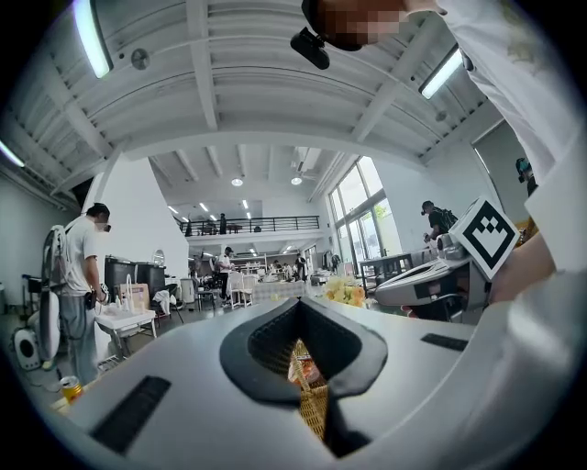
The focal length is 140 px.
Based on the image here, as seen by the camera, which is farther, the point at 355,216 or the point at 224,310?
the point at 355,216

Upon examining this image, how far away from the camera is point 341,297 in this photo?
0.440 metres

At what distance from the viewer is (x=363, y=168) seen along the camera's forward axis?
449.3 cm

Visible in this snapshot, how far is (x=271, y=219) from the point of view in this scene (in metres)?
6.636

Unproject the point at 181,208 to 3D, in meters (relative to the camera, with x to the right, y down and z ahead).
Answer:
(-5.673, -1.137, 5.713)

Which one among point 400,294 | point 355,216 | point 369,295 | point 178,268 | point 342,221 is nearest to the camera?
point 400,294

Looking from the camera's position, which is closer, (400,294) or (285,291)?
(400,294)

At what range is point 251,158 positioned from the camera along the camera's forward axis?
5493 millimetres

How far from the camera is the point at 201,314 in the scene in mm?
2315

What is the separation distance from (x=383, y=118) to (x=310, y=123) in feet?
3.588

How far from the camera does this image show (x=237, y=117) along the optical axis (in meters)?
1.320

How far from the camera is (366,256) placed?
465.1 cm

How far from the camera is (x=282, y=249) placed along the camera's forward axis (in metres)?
6.783

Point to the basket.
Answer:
(314,408)

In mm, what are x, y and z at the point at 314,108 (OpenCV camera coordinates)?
(234, -1510, 1361)

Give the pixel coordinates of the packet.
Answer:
(306, 367)

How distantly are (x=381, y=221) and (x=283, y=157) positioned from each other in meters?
4.560

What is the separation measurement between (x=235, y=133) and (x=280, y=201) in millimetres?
5505

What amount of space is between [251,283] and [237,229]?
4.073 meters
